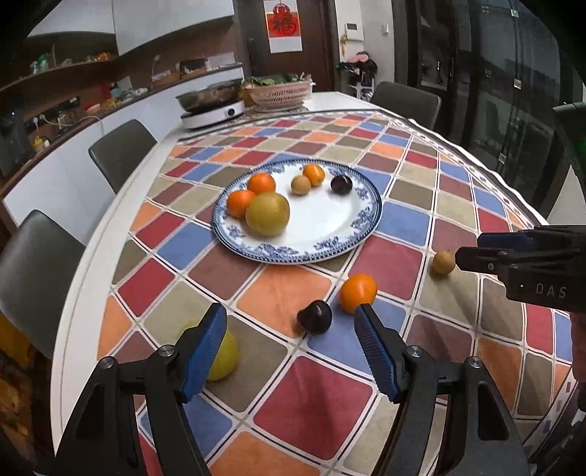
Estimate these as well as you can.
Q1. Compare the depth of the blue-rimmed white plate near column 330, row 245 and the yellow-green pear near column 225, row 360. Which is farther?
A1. The blue-rimmed white plate

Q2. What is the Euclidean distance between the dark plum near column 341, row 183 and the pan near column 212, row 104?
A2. 631 mm

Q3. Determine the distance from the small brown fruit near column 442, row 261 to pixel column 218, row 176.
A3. 375 mm

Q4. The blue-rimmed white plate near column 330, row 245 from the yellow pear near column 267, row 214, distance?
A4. 71 mm

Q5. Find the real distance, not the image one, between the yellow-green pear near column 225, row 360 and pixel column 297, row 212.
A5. 195 mm

